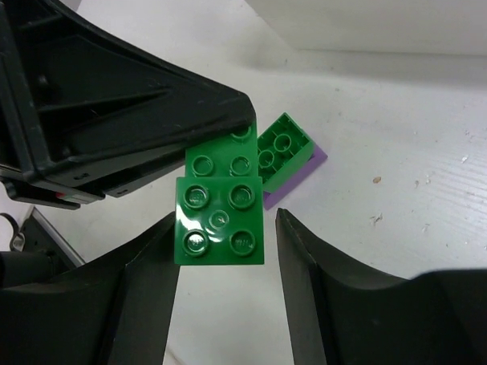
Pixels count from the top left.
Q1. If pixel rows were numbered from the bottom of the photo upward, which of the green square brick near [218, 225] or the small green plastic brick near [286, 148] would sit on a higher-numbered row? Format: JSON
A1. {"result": "the small green plastic brick"}

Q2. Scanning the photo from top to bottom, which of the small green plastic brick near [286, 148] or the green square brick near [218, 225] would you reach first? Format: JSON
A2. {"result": "the small green plastic brick"}

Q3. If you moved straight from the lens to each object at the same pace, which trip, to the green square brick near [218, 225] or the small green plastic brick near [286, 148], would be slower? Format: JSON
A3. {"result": "the small green plastic brick"}

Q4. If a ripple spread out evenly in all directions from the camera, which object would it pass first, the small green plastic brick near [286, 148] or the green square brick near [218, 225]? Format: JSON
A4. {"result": "the green square brick"}

